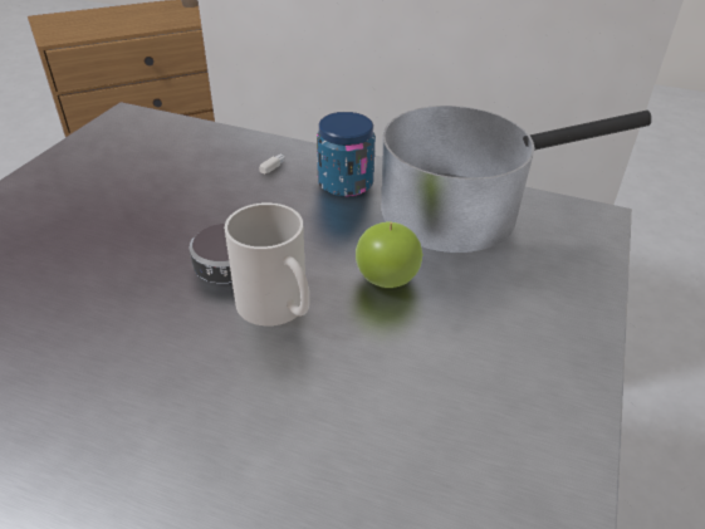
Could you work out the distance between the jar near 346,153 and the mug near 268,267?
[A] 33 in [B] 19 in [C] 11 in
C
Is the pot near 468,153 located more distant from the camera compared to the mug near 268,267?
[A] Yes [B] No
A
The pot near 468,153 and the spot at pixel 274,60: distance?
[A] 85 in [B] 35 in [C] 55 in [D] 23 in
D
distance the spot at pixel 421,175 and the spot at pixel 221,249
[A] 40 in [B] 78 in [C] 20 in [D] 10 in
D
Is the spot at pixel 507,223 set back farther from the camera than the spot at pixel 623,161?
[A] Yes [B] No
B
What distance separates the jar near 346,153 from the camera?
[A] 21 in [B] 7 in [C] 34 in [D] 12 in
C
